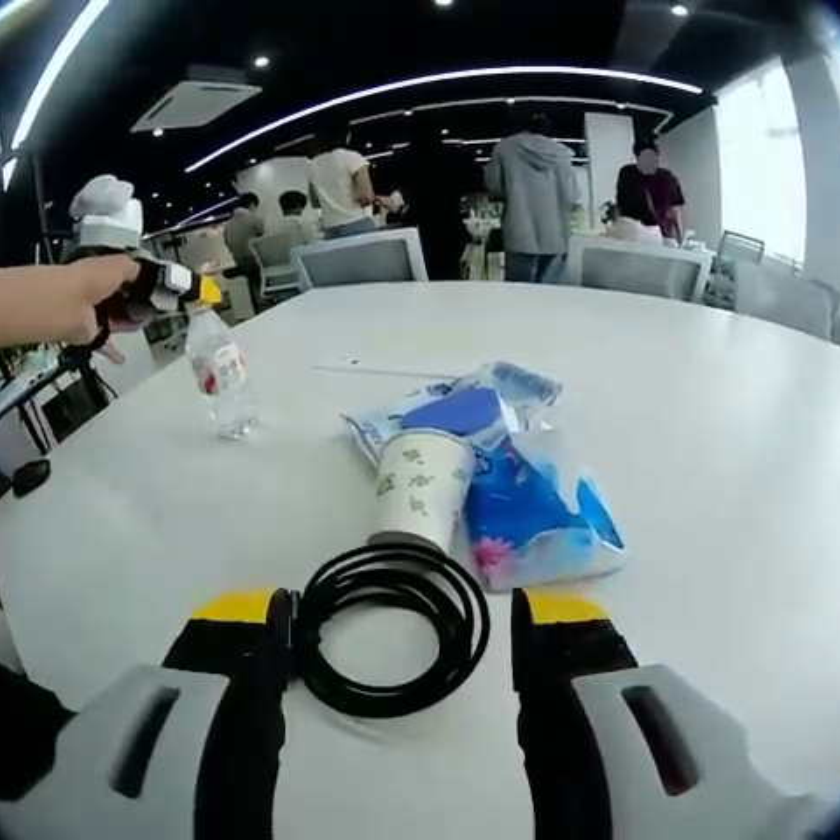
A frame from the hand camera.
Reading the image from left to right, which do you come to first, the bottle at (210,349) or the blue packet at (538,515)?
The bottle

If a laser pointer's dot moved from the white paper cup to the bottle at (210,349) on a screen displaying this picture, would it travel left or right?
Left

